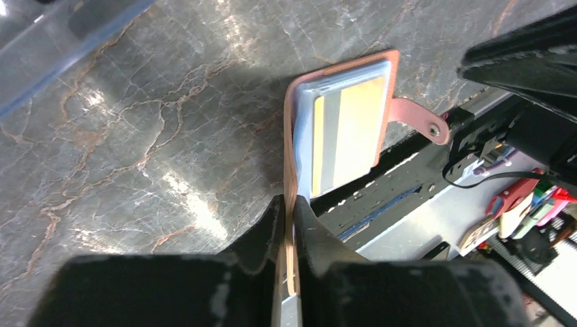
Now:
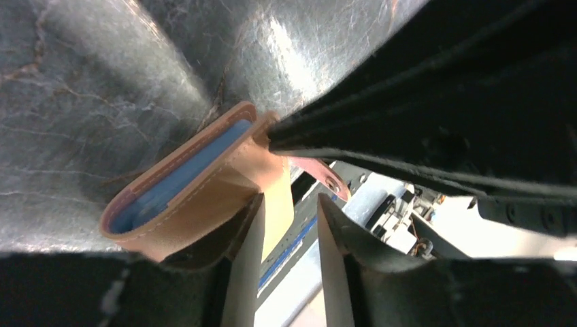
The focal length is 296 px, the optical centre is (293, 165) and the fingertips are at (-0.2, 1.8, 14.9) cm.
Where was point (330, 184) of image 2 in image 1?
[432, 128]
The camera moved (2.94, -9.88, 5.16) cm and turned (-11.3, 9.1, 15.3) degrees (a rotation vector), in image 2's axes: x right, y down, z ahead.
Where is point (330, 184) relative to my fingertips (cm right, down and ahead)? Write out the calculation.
In image 1: (432, 128)
Lens distortion: small
Corrected for the turn = (432, 128) rotated by (11.3, -9.1, -15.3) degrees = (362, 41)
Parallax in y = 41 - 184 = -143 px
Pixels from centre = 41 - 165 = -124 px
Depth = (focal length * move down - pixels from centre * move ahead) / parallax = (296 * (-9.88) - (-124) * 5.16) / (-143) = (-2924.48 - (-639.84)) / (-143) = -2284.64 / (-143) = 16.0 cm
Right of the camera = (x - centre x) * depth / focal length = (330 - 293) * 16.0 / 296 = 2.0 cm
Down from the camera = (y - centre y) * depth / focal length = (184 - 165) * 16.0 / 296 = 1.0 cm
Offset = (right, down, depth) - fingertips = (2.0, 1.0, 16.0) - (-0.2, 1.8, 14.9) = (2.2, -0.8, 1.1) cm
Between the fingers? maybe
